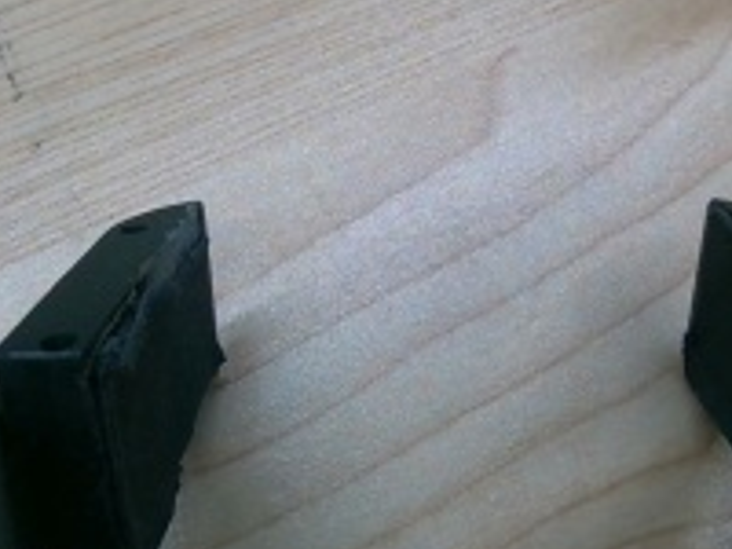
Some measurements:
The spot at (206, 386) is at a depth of 10.4 cm.
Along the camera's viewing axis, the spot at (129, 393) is 7.1 cm out.
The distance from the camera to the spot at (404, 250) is 11.5 cm.
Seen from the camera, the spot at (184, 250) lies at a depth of 8.8 cm.
